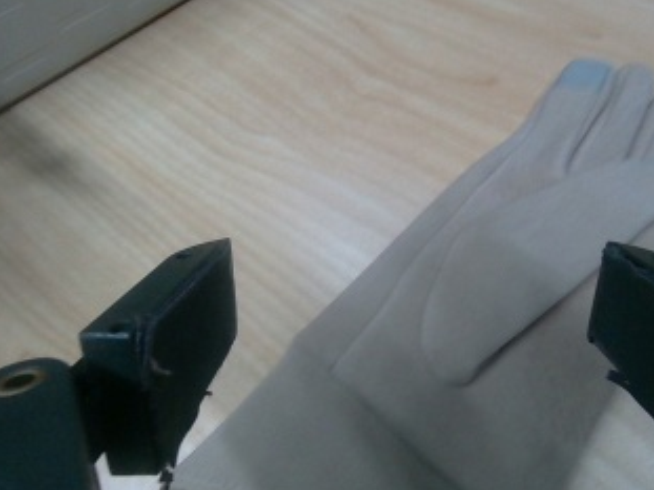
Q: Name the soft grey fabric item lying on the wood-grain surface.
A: a glove
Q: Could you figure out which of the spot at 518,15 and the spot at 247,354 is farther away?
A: the spot at 518,15
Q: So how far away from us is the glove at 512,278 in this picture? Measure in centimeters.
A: 14.3 cm
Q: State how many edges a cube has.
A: 12 edges
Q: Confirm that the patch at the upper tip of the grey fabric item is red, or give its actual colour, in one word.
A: Blue
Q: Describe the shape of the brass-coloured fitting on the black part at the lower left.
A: round, like a ring
